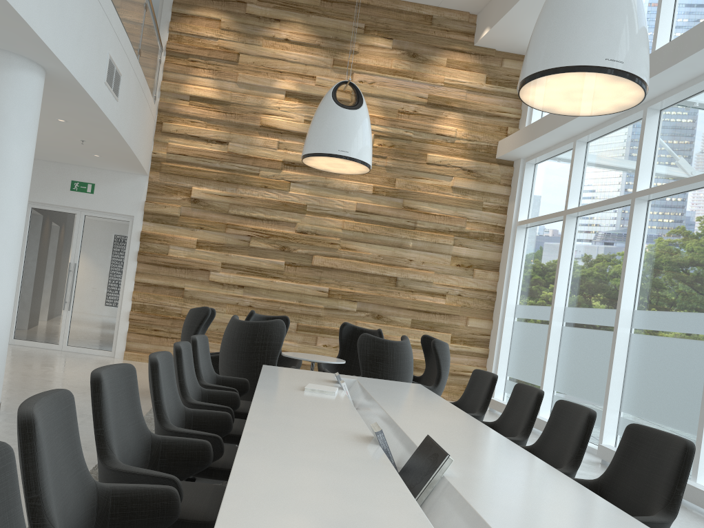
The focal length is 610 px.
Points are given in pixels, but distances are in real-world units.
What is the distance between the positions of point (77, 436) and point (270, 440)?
86 centimetres

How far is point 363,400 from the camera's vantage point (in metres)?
4.64

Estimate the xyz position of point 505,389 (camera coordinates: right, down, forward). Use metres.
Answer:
(2.60, 2.12, 10.23)

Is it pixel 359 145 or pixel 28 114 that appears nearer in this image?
pixel 28 114

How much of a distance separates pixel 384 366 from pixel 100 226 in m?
6.44

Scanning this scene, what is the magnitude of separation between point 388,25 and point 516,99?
2.55 meters

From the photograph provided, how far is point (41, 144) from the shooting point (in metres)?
8.95

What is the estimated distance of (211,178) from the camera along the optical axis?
10.4 m

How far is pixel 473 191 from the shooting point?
10739 millimetres

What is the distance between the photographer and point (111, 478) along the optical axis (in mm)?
2373

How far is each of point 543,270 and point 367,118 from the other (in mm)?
3985

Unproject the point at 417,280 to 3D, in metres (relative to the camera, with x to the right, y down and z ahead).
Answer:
(1.14, 0.29, 10.54)

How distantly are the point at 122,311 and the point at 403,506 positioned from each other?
9.11 m

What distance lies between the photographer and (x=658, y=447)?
2.97 meters

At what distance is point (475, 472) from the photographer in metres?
2.59

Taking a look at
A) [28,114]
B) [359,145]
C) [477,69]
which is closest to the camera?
[28,114]

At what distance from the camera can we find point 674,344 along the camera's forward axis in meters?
6.46

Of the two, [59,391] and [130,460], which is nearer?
[59,391]

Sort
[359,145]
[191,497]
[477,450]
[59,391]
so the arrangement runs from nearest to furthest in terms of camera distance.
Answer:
1. [59,391]
2. [191,497]
3. [477,450]
4. [359,145]

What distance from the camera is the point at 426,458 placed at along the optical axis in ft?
8.59

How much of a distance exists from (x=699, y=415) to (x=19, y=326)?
32.6 feet

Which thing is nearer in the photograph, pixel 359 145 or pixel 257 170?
pixel 359 145

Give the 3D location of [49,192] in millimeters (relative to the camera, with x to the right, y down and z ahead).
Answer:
(-4993, -1172, 10206)
